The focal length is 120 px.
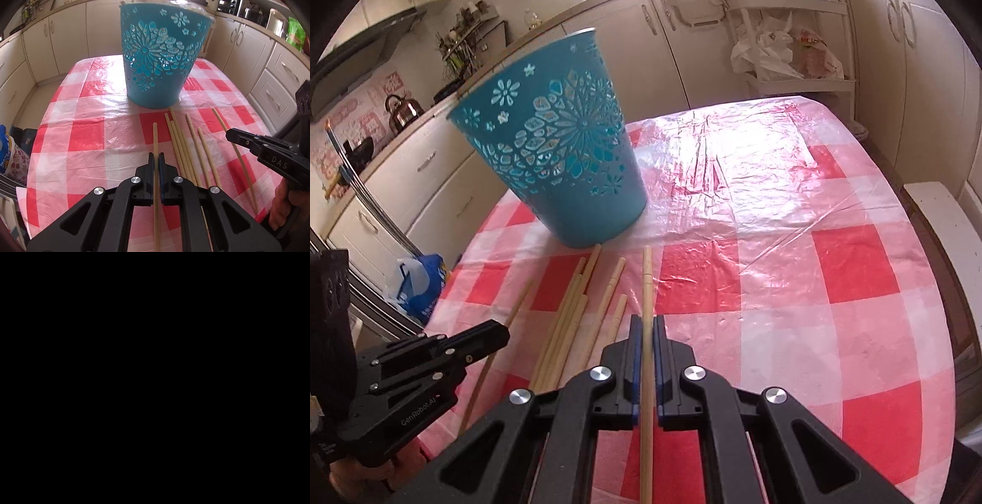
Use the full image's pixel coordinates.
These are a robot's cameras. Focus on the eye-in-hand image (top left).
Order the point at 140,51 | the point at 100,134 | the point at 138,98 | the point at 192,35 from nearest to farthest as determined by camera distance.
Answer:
the point at 192,35, the point at 140,51, the point at 100,134, the point at 138,98

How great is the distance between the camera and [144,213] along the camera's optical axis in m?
0.104

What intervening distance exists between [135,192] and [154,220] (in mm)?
66

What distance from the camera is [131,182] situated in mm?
73

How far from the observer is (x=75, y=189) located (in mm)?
103

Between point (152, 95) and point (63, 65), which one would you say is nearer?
point (152, 95)

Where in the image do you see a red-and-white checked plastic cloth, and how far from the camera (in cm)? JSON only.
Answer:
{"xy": [87, 135], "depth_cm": 15.1}

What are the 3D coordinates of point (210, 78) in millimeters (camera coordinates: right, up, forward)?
(166, 140, 303)

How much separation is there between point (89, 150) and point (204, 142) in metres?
0.165

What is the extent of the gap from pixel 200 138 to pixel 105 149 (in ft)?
0.462

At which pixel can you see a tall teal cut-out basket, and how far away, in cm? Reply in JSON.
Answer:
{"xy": [157, 64], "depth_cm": 13.0}

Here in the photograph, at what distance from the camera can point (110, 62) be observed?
0.946 ft

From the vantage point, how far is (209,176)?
0.139 m

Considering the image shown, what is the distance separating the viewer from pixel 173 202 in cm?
6.3

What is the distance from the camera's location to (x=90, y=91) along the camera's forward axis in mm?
207

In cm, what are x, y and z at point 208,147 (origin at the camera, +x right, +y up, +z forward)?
(8.1, -3.2, 16.5)

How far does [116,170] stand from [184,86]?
0.220 m

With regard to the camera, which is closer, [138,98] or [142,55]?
[142,55]

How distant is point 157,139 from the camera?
0.165 m
